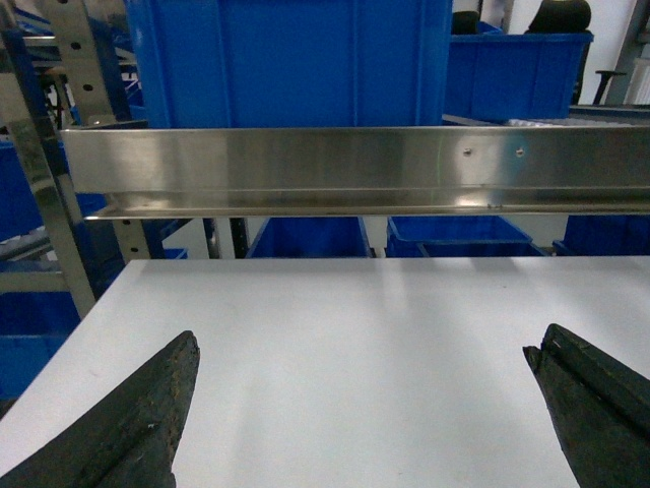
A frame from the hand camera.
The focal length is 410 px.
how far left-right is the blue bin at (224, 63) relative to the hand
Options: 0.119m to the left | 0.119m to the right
0.119m to the left
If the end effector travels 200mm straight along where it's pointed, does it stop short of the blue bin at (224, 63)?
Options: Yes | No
Yes
